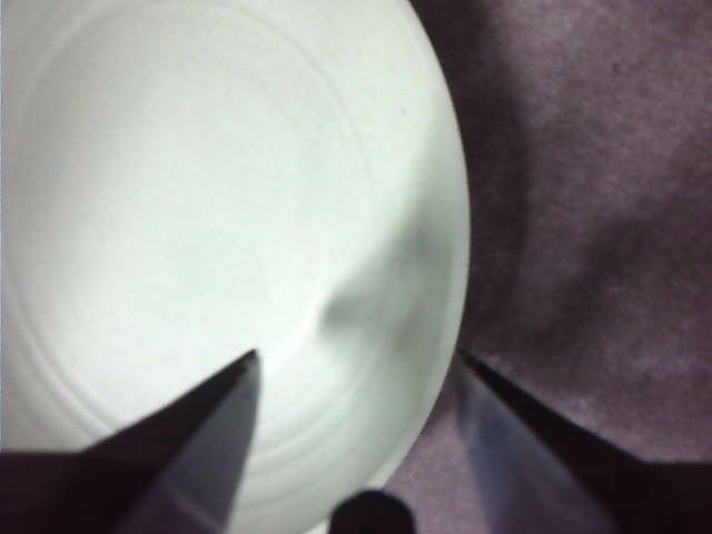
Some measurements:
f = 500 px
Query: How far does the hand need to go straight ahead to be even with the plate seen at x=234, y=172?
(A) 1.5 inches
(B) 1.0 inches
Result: (A) 1.5 inches
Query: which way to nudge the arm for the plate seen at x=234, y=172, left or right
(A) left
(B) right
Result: (A) left
